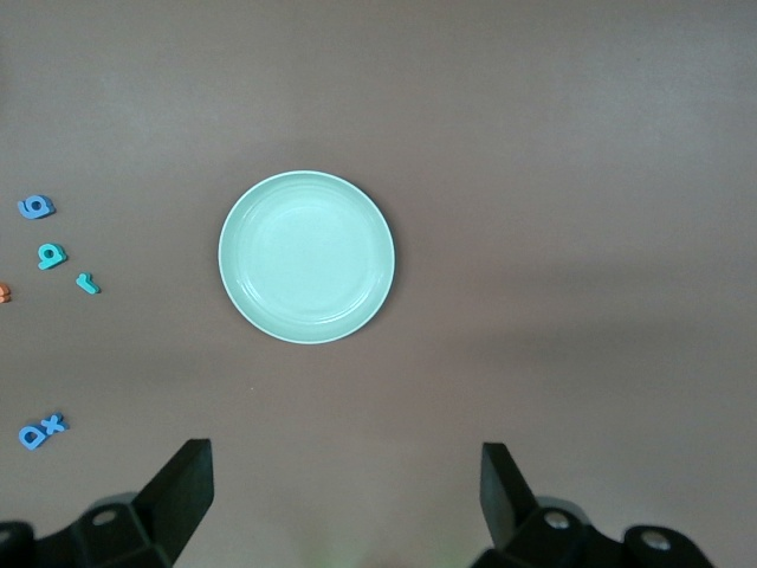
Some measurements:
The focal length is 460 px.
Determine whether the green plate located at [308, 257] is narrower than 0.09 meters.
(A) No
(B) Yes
(A)

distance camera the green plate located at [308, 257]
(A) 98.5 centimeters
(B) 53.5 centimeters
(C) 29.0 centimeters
(B)

